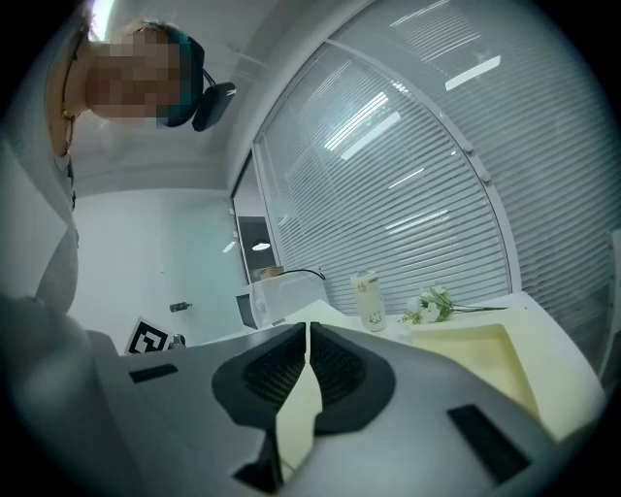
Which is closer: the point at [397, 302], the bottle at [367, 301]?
bottle at [367, 301]

